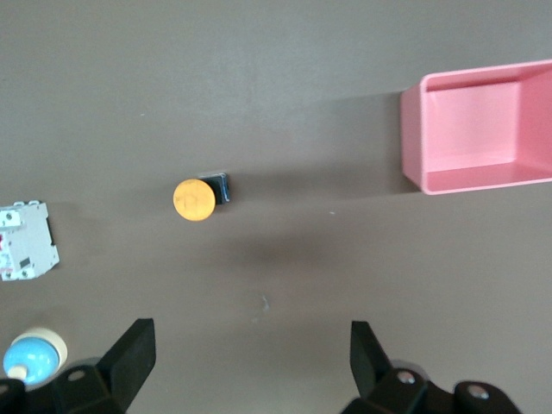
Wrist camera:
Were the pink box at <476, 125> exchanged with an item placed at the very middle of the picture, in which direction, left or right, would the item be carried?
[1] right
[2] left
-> 1
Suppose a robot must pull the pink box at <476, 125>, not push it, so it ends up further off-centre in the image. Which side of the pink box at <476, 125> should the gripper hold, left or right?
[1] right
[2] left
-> 1
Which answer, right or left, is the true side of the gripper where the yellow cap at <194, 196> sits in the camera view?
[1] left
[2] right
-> 1
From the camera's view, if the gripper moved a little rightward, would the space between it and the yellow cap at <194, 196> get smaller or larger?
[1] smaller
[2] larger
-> 2
